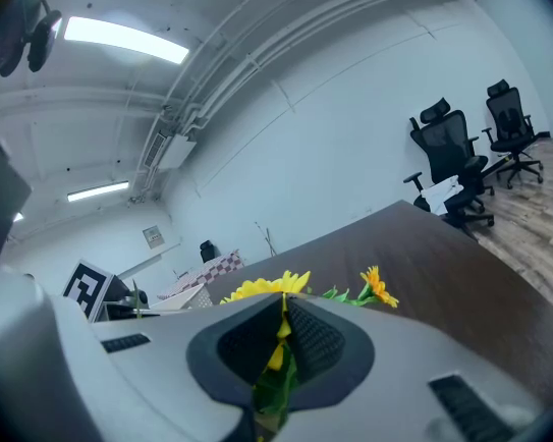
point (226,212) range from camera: 9.4 feet
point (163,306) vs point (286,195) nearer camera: point (163,306)
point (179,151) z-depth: 7.9 feet
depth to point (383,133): 4.6 feet
